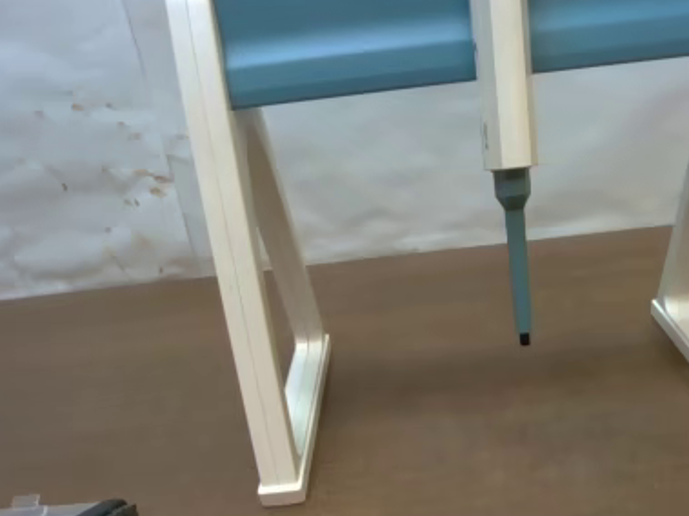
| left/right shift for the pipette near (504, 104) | 3 cm right. |
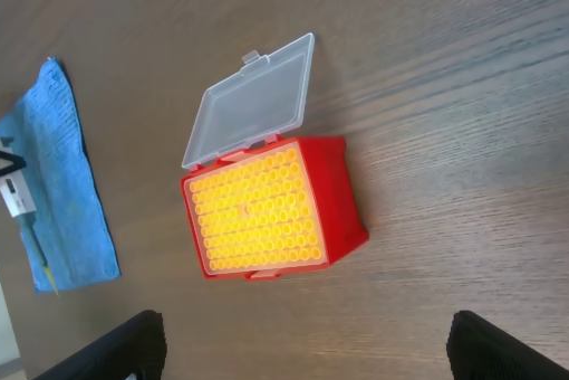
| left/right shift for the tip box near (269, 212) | 3 cm left. |
